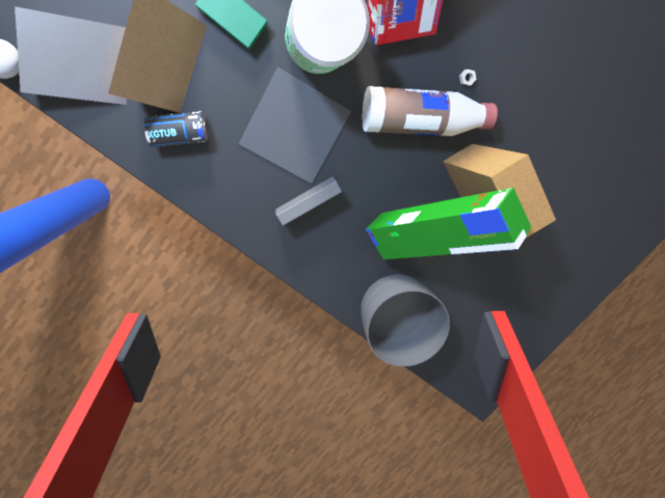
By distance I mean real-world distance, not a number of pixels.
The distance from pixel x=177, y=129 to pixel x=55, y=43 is 143 mm.
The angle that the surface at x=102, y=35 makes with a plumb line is 72 degrees.
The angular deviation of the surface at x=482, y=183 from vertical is 0 degrees.
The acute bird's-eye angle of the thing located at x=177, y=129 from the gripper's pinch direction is 5 degrees.
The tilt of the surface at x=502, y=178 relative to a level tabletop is 1 degree.
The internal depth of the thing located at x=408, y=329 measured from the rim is 64 mm.
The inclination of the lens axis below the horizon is 71 degrees.
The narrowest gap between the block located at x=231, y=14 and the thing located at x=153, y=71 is 7 mm.
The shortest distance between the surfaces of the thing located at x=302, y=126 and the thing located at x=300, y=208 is 6 mm.
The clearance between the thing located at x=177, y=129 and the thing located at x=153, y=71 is 4 mm.
